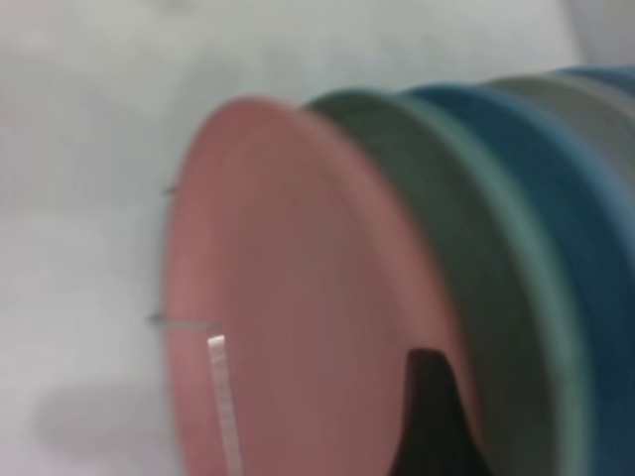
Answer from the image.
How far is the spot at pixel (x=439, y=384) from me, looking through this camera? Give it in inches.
I'd estimate 4.2 inches.
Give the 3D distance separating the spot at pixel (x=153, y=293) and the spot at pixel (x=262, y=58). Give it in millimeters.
About 158 millimeters, straight-line.
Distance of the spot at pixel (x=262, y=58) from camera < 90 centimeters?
Yes
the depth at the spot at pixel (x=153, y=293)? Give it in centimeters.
Approximately 31.6 centimeters.
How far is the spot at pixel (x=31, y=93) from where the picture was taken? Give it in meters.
Its depth is about 0.312 meters.
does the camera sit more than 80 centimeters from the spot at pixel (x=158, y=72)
No
